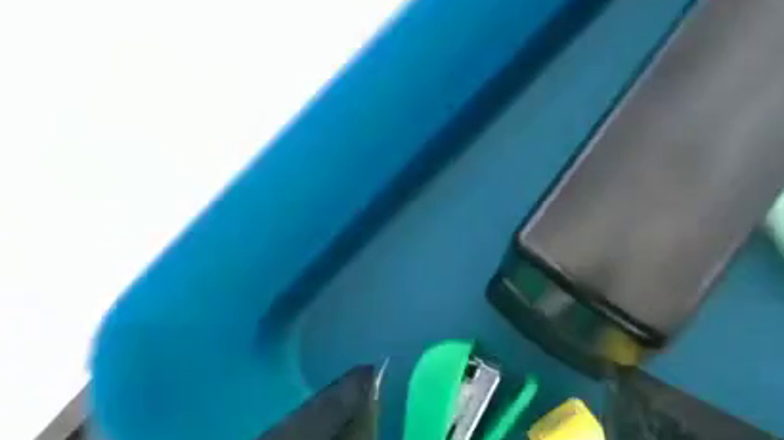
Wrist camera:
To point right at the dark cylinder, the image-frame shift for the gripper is up.
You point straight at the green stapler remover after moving 0.005 metres left and 0.022 metres down.
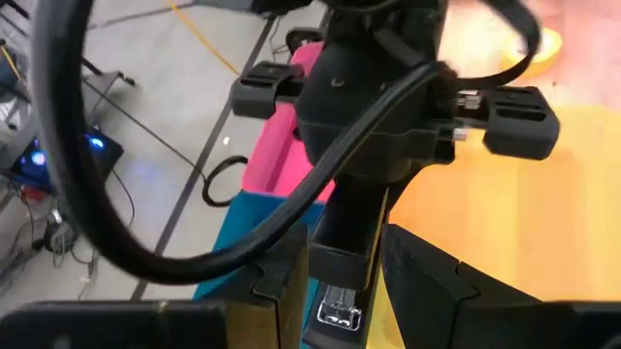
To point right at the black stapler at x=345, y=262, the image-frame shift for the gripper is down.
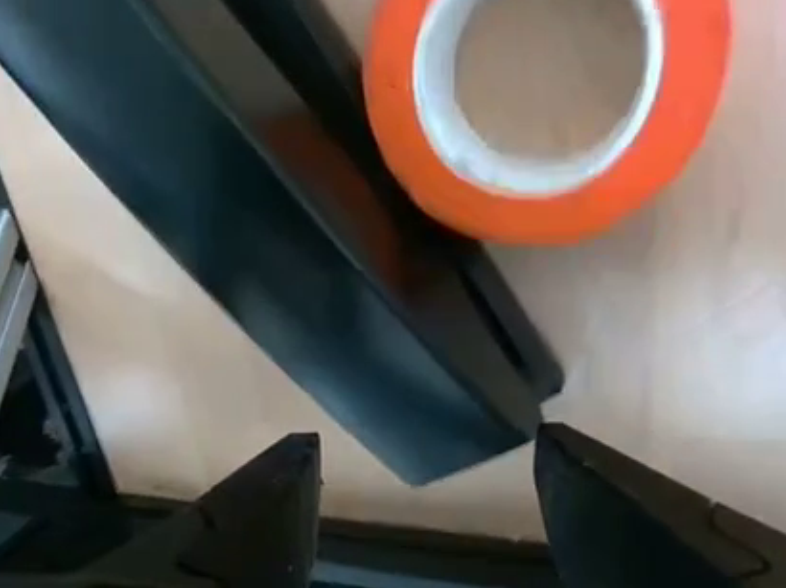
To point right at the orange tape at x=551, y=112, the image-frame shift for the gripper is up.
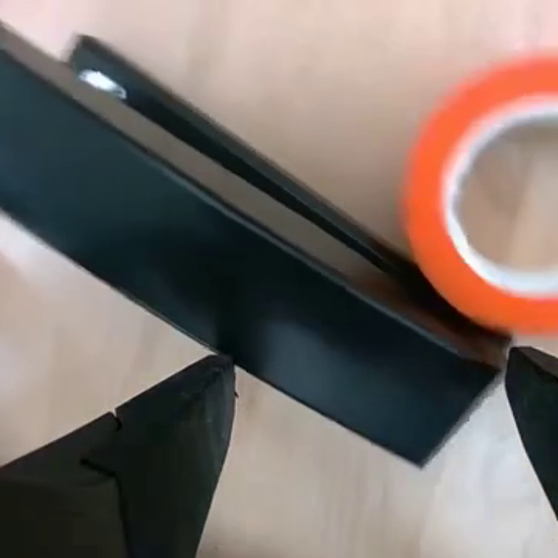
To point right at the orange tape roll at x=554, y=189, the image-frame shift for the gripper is up.
